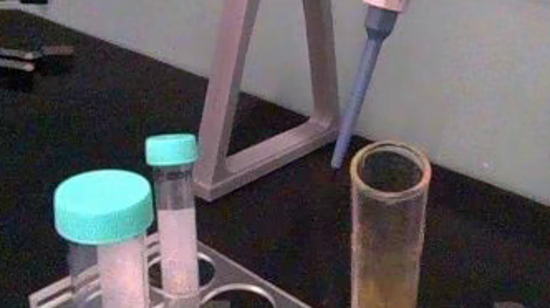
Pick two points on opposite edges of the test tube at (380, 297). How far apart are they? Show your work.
Physical size ≈ 1.7 cm
Opposite edges: (351, 294), (415, 301)
Apparent size = √((415 - 351)² + (301 - 294)²) = 64 px
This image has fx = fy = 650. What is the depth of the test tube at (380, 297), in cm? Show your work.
Distance = focal length · physical size / apparent size = 650 · 1.7 / 64 = 17.3 cm
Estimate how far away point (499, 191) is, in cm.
51.5
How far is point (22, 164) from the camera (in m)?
0.507
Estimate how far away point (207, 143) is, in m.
0.470
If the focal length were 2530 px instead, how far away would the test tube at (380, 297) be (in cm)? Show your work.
Distance = focal length · physical size / apparent size = 2530 · 1.7 / 64 = 67.2 cm
